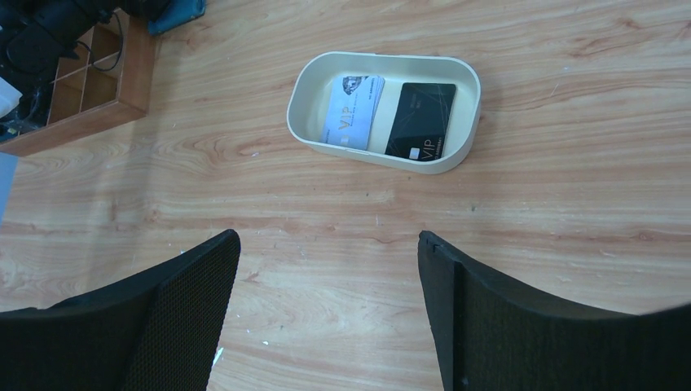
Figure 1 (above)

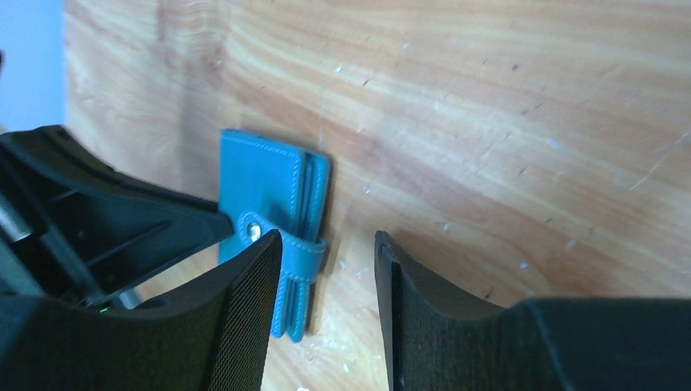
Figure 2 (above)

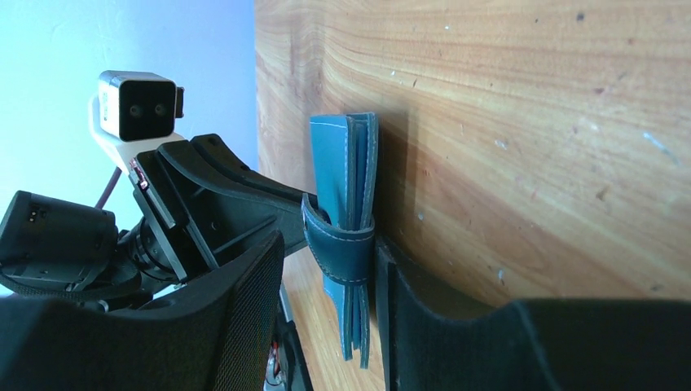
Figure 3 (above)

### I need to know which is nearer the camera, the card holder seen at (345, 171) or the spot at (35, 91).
card holder seen at (345, 171)

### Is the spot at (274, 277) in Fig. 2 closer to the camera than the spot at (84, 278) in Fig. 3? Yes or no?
Yes.

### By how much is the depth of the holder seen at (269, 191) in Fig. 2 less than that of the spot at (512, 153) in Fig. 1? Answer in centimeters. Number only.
13.1

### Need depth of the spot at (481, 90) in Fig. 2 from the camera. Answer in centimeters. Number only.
11.9

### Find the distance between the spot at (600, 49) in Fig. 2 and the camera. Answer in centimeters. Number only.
9.6

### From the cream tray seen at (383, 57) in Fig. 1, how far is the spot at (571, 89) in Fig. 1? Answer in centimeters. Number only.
17.1

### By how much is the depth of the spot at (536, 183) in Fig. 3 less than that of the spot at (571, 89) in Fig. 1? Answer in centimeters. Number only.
22.8

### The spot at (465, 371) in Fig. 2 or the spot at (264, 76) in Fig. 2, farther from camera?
spot at (264, 76) in Fig. 2

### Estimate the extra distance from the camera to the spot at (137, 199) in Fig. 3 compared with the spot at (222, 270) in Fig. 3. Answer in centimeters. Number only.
12.5

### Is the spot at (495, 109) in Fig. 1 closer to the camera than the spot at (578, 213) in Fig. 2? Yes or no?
No.

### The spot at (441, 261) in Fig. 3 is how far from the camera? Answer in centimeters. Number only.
11.4

